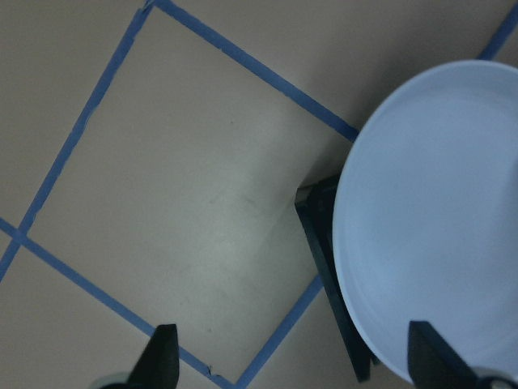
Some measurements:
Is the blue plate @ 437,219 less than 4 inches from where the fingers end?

No.

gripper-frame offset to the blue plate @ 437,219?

Right by 4.6 inches, up by 1.1 inches and forward by 4.8 inches.

